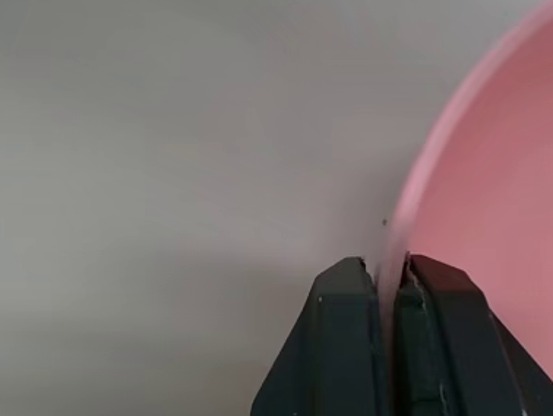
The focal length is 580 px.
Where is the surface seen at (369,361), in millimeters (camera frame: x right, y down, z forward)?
(11, 18, 67)

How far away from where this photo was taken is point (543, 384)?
0.064 m

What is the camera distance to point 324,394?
0.207 ft

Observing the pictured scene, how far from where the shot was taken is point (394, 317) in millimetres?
78

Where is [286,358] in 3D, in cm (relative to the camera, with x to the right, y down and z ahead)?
(0.1, 1.8, 7.0)

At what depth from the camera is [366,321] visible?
0.234 ft

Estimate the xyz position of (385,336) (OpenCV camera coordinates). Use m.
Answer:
(0.015, 0.018, 0.080)

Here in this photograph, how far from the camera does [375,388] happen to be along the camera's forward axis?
6.4cm

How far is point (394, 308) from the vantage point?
0.079 meters

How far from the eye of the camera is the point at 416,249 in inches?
3.86

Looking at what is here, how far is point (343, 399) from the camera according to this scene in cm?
6.2

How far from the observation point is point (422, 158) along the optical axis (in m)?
0.083
